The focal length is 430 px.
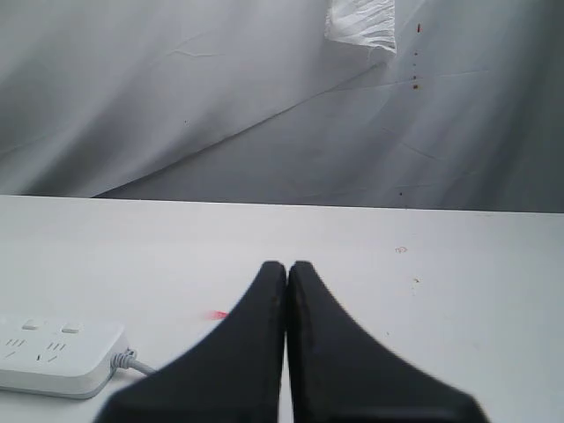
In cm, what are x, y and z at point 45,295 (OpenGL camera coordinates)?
(-28.3, -12.6, -52.6)

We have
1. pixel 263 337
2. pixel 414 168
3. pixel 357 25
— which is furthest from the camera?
pixel 414 168

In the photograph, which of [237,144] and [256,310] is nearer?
[256,310]

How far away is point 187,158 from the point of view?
43.26 inches

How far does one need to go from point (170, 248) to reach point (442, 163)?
2.290ft

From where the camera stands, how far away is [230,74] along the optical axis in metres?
1.00

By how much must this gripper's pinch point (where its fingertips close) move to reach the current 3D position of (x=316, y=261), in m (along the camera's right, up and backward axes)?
(0.045, -0.059, -0.450)

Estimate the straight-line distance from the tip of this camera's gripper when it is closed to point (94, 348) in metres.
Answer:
0.33

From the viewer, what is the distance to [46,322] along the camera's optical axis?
0.43m

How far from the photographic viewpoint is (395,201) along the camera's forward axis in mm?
1083

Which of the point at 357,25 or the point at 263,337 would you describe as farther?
the point at 357,25

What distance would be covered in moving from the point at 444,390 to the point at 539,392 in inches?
15.30

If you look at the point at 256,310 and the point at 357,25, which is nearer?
the point at 256,310

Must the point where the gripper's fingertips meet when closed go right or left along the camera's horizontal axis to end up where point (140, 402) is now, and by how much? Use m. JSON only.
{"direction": "left", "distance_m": 0.018}

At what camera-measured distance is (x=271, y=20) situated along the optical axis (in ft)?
3.12

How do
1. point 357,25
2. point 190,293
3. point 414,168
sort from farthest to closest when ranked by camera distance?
point 414,168 → point 357,25 → point 190,293

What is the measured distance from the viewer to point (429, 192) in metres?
1.07

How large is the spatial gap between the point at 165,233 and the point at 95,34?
595mm

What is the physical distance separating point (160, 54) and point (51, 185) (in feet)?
1.57

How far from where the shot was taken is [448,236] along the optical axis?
2.020ft

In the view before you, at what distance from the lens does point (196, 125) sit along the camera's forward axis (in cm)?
106.0

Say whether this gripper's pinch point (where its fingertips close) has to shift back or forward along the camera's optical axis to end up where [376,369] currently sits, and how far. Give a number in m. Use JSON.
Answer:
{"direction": "back", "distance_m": 0.055}

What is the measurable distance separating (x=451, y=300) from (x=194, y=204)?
0.45m

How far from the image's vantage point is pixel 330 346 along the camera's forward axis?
0.07m

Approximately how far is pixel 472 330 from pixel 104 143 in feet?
3.14

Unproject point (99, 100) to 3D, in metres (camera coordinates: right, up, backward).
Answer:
(-0.441, 0.218, -1.058)

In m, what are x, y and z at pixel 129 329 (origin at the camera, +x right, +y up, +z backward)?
(-0.160, -0.146, -0.462)
